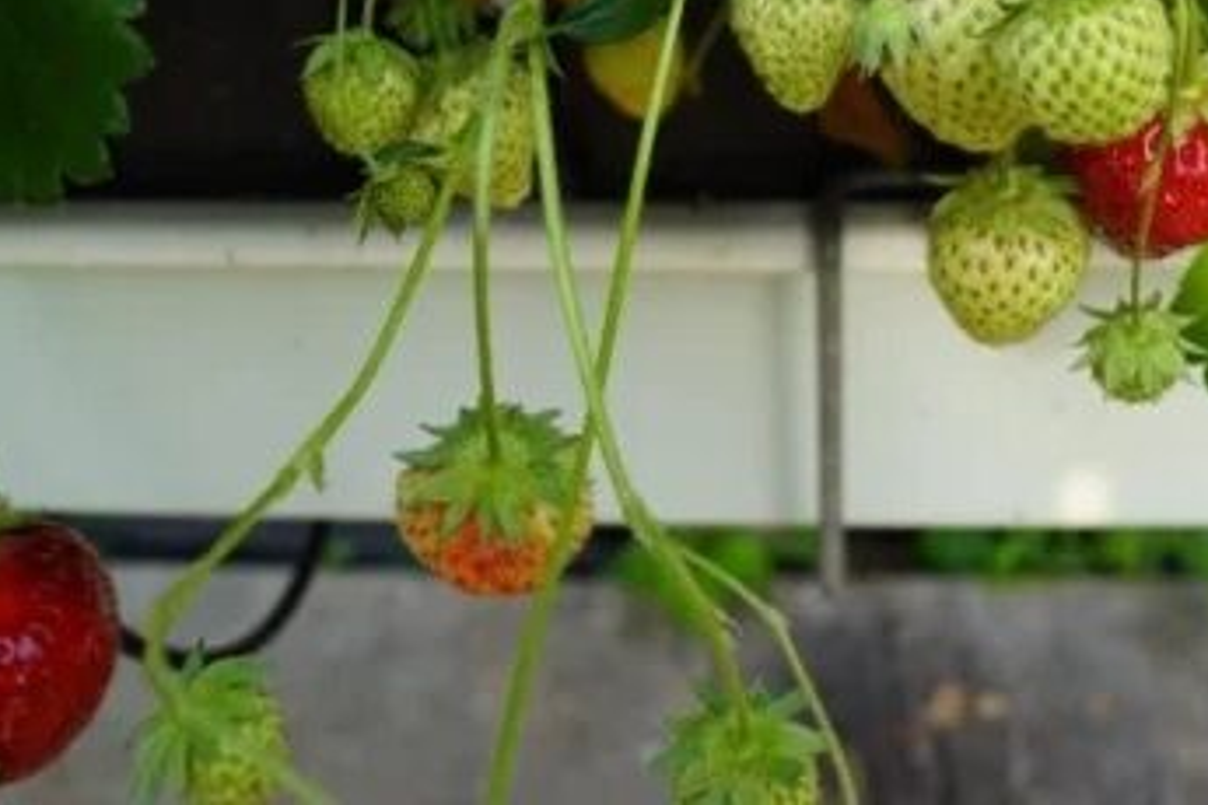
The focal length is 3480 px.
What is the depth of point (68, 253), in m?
0.67
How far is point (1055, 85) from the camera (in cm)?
48.5
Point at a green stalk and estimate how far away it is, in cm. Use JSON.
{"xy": [285, 477], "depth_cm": 50.2}
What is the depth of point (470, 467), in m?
0.52
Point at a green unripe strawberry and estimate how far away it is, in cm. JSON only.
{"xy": [961, 40], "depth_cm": 50.0}
